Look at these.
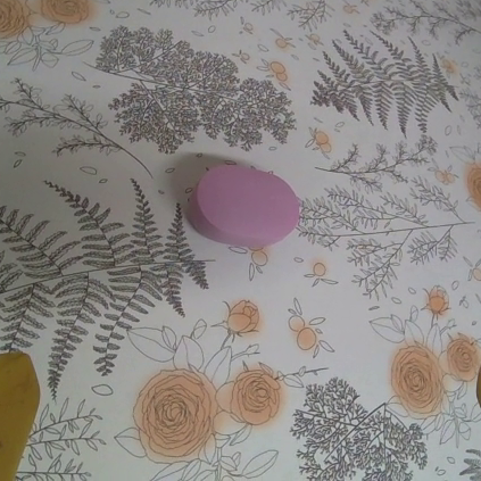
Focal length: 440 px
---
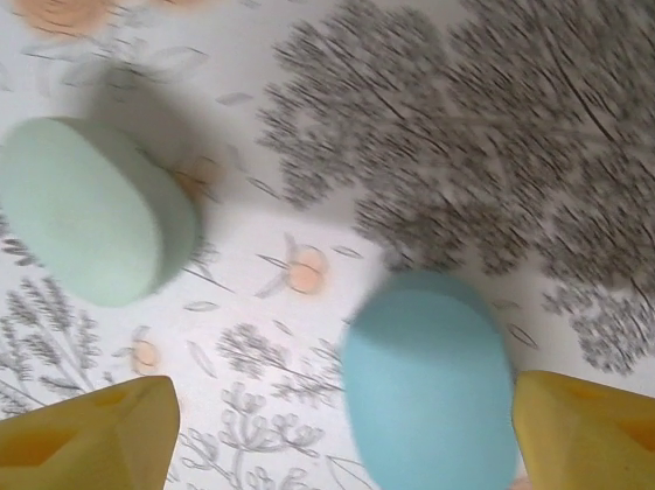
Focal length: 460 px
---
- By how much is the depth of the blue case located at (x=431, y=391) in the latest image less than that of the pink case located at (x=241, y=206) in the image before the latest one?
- 127 millimeters
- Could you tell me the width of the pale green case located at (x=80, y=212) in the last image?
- 58 millimeters
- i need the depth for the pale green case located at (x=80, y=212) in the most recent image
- 120 millimeters
